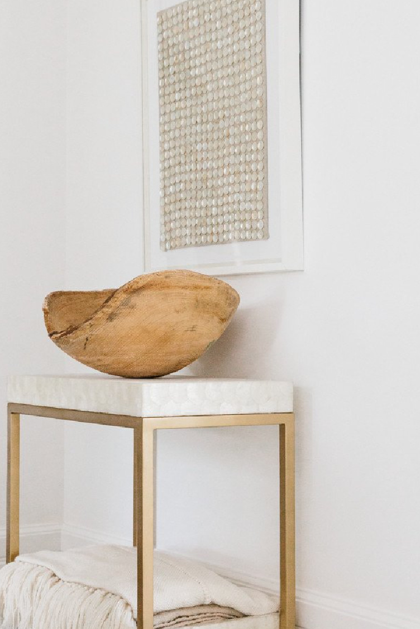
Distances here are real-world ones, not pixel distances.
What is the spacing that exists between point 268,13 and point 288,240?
52 centimetres

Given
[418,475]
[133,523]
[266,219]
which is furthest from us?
[133,523]

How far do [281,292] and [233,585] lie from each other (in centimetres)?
64

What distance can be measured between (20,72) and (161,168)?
28.9 inches

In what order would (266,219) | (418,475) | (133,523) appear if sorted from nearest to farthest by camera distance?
(418,475), (266,219), (133,523)

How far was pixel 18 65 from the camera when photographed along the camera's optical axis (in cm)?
293

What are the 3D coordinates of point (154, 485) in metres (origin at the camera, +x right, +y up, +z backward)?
(-0.15, -0.45, -2.55)

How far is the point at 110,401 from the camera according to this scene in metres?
1.93

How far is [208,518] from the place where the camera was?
7.72 ft

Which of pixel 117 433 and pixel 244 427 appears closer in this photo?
pixel 244 427

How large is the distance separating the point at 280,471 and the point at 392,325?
41cm

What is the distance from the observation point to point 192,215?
2388mm

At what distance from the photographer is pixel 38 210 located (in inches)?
116

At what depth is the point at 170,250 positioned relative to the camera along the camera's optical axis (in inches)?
97.5

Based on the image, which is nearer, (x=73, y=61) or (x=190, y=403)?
(x=190, y=403)

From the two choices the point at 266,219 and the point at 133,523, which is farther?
the point at 133,523

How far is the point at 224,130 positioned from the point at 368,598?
1.10 metres

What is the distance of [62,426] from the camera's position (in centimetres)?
300

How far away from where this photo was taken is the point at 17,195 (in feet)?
9.55

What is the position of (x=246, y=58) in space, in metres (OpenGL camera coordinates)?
(0.08, 0.59, -2.20)

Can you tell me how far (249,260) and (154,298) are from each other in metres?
0.32

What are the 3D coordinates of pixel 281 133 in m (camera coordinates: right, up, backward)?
(0.16, 0.40, -2.10)

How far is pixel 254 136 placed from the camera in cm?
217
